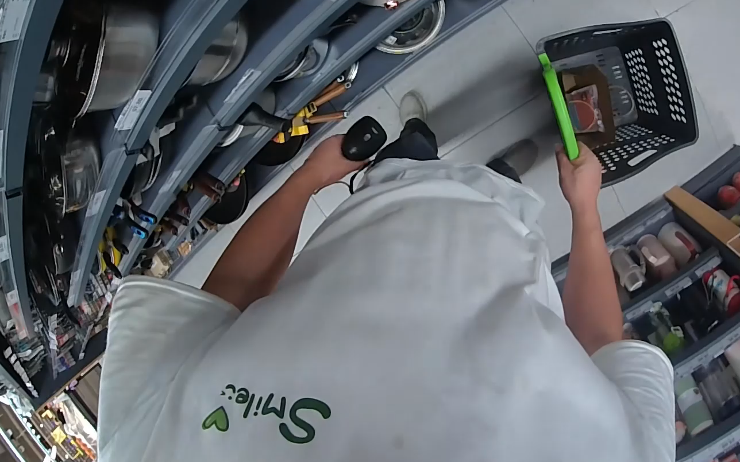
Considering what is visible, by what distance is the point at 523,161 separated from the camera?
119.4 cm

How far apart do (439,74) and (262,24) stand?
803 mm

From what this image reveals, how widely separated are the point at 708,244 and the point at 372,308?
1211 millimetres

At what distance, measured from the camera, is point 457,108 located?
1.282 metres

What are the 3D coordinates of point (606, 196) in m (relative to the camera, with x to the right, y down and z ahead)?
(0.969, -0.127, 1.217)

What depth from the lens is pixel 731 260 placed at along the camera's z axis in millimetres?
629

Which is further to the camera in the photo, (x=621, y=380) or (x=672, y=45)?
(x=672, y=45)

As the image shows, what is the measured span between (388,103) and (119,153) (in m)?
1.068

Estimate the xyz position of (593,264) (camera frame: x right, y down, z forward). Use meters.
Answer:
(0.321, 0.056, 0.439)

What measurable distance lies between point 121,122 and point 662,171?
1787mm

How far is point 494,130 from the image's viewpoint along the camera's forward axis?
1.272 metres

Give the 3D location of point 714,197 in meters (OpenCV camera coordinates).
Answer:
(1.328, -0.093, 0.878)

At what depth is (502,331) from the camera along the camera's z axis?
0.246 metres

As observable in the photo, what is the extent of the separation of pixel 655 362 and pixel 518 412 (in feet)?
0.670

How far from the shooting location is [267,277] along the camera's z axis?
40.9 cm

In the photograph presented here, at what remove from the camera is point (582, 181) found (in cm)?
49.5

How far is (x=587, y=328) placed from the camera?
406mm

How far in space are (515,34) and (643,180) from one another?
83.1 centimetres

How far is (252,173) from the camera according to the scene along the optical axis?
58.91 inches
